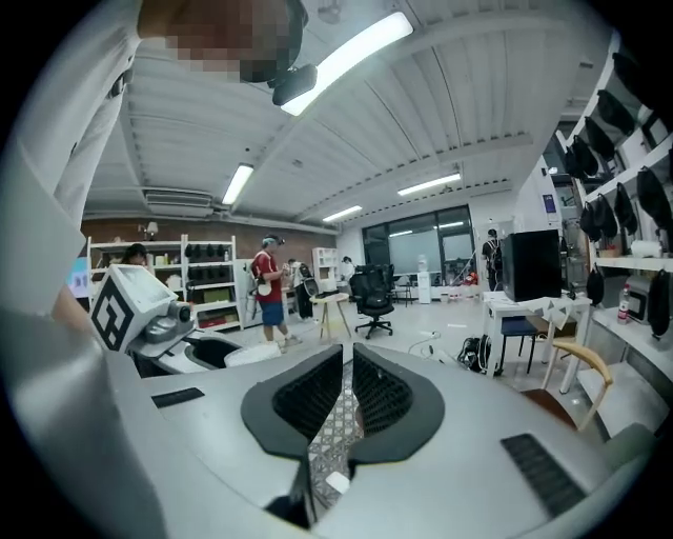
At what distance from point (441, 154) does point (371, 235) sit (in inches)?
137.94

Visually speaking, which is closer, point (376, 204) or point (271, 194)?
point (271, 194)

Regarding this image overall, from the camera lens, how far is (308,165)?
8.108 ft

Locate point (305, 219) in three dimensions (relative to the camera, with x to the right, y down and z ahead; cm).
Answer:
(-122.0, -157.8, 490.6)

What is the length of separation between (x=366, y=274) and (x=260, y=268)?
1.810 m

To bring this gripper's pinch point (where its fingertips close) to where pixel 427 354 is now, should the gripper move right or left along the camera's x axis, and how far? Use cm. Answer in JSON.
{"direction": "right", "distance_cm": 103.2}

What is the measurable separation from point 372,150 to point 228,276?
3733 millimetres

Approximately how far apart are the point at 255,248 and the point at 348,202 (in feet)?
9.435

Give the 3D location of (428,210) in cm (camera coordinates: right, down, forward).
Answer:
(244.7, -169.3, 413.0)

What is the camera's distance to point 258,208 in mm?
3877

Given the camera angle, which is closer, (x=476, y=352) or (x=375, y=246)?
(x=476, y=352)

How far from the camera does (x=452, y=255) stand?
392.2 centimetres

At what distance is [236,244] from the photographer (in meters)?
3.617

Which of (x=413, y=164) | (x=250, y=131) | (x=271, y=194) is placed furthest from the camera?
(x=271, y=194)

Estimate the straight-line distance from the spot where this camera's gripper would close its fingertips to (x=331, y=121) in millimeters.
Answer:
2416

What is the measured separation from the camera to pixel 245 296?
129.31 inches

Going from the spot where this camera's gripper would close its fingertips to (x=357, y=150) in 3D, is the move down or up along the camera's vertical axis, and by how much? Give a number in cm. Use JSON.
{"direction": "up", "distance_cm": 192.6}

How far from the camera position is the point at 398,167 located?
2657 mm

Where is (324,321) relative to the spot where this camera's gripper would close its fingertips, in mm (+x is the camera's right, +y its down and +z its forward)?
(-329, 876, 2599)

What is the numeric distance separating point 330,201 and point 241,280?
2.843 metres

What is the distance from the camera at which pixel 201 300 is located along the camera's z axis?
8.915 ft

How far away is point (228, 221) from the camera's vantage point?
3.324m

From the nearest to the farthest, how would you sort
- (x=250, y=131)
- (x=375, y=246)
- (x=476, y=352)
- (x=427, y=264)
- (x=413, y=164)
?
(x=476, y=352) < (x=250, y=131) < (x=413, y=164) < (x=427, y=264) < (x=375, y=246)

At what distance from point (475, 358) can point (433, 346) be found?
2.298 ft

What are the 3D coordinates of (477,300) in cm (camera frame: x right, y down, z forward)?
(324.1, 76.9, 314.0)

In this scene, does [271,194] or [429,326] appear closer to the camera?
[429,326]

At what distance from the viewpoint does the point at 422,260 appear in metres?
4.157
